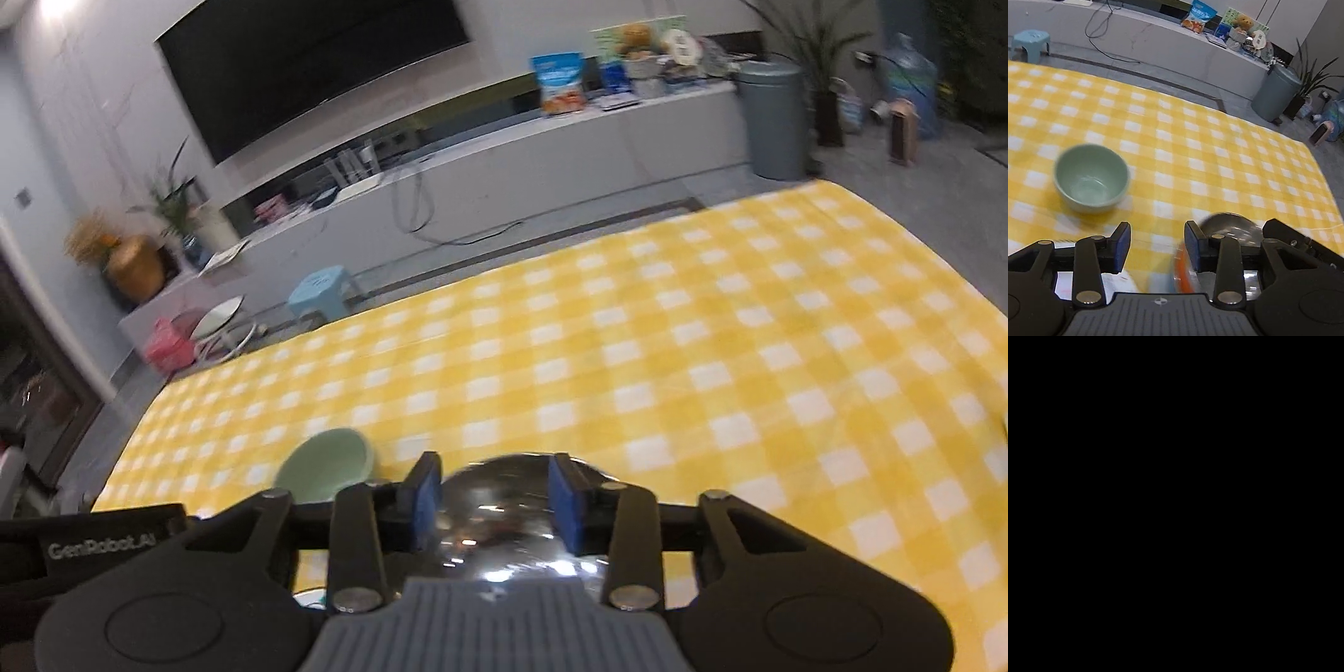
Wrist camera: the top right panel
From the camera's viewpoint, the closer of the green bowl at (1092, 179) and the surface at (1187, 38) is the green bowl at (1092, 179).
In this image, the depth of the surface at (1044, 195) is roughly 0.27 metres.
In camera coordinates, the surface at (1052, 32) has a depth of 1.25 metres.
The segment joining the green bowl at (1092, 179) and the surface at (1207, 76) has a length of 1.50 metres.
